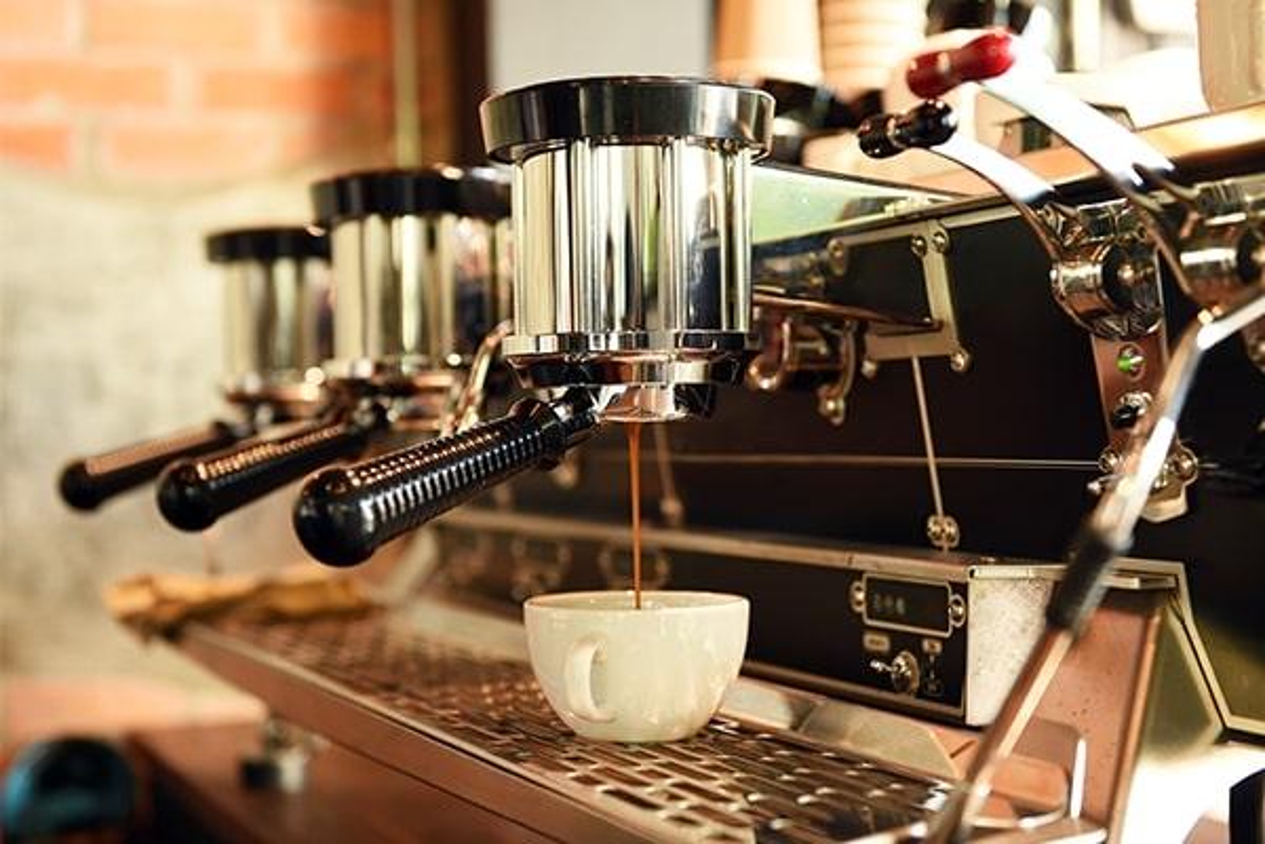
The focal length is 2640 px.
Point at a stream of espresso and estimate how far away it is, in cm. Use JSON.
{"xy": [635, 505], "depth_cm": 111.7}
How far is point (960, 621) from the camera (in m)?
1.063
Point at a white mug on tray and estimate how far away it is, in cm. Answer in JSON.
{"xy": [635, 659], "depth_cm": 106.5}
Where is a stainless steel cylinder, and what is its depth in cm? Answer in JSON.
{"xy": [629, 231], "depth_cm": 103.1}
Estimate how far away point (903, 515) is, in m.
1.188
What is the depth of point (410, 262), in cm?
129.4
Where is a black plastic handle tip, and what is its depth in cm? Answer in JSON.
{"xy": [429, 480], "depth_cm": 99.2}
